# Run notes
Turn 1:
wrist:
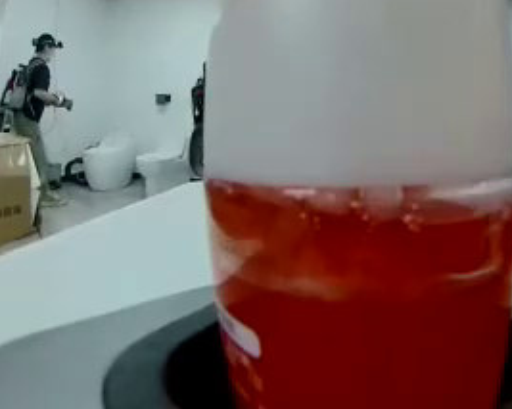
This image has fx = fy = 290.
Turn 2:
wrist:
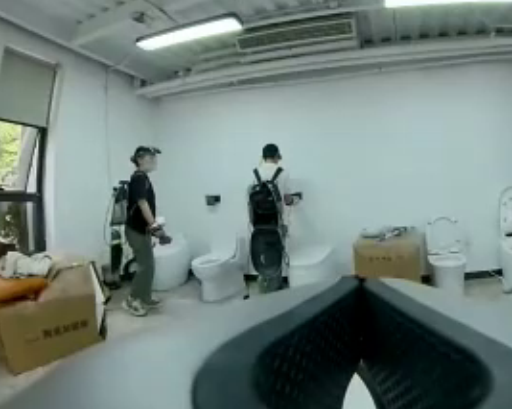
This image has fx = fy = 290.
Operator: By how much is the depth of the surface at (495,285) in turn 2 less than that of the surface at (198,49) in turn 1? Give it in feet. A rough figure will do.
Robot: 3
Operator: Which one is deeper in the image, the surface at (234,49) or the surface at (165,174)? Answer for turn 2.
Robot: surface at (165,174)
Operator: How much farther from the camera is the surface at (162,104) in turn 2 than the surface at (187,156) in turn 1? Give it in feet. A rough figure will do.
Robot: 3
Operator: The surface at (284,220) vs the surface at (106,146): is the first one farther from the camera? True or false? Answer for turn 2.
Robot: False
